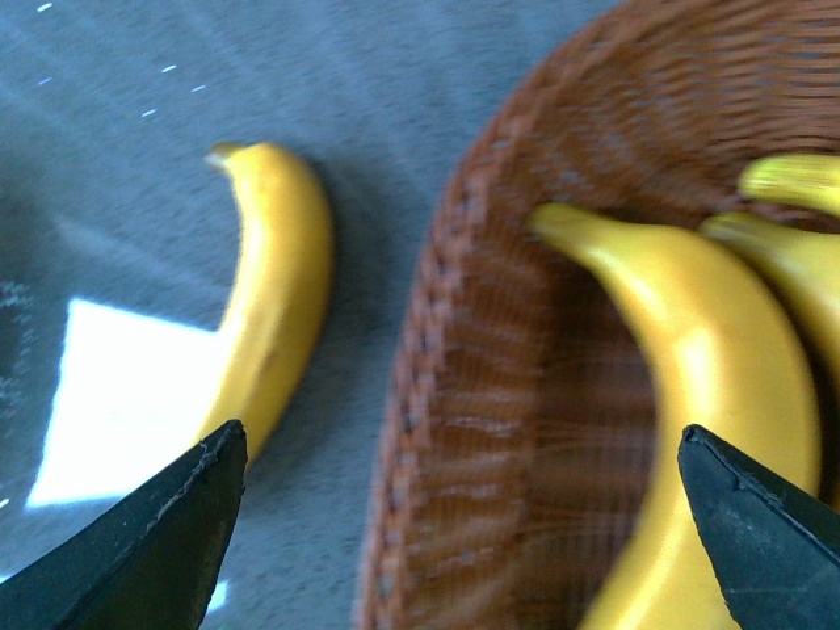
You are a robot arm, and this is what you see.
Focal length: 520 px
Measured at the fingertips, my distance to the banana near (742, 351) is 10.1 cm.
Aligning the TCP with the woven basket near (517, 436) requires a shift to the right.
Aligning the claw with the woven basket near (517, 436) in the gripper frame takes 2.9 cm to the right and 6.9 cm down.
